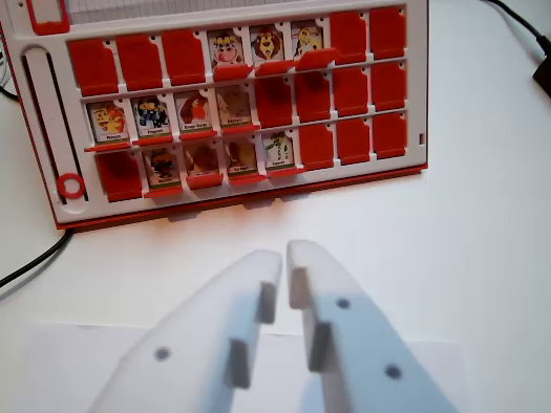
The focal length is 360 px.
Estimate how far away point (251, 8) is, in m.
0.263
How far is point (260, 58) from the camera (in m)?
0.274
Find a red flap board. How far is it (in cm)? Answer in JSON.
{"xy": [140, 55], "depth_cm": 25.6}
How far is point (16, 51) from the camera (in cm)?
24.4
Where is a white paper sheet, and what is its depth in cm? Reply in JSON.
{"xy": [69, 360], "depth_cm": 24.2}
